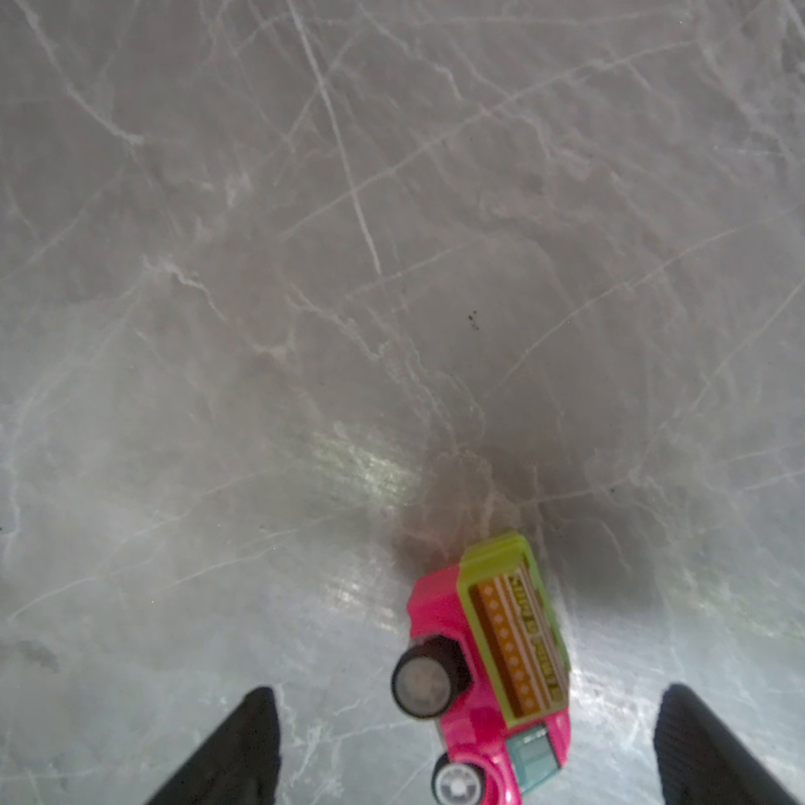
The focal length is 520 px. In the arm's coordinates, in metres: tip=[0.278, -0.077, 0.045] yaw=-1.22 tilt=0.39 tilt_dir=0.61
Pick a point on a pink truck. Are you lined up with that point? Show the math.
Pink truck: at (482, 669)
Spot straight below the gripper: (471, 690)
Gap right in the image ≈ 0.002 m
Gap up in the image ≈ 0.003 m
Image right, in the arm's axes = (cos(yaw), sin(yaw)) = (cos(-1.22), sin(-1.22)) = (0.344, -0.939)
Image up, in the arm's axes = (-sin(yaw), cos(yaw)) = (0.939, 0.344)
Move = gap right × image right + gap up × image up = 0.002 × (0.344, -0.939) + 0.003 × (0.939, 0.344) = (0.004, -0.001) m
Goal = tip + move = (0.278, -0.077) + (0.004, -0.001) = (0.282, -0.078) m
Distance to move = √(0.004² + (-0.001)²) = 0.004 m
Lined up (within 0.02 m)? 0.004 < 0.02, so yes
